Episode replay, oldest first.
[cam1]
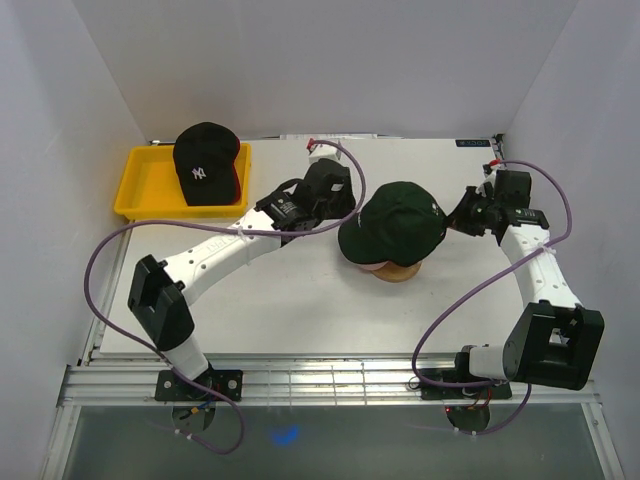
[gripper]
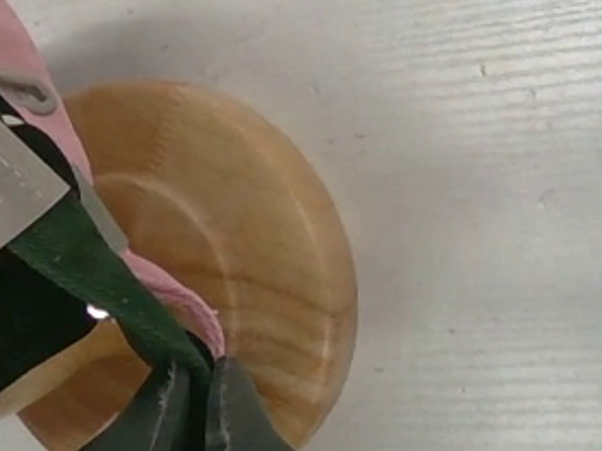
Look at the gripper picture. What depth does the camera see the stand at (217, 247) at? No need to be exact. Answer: 28 cm
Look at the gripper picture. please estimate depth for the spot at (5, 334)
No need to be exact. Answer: 14 cm
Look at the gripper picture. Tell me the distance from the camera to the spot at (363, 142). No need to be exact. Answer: 28 cm
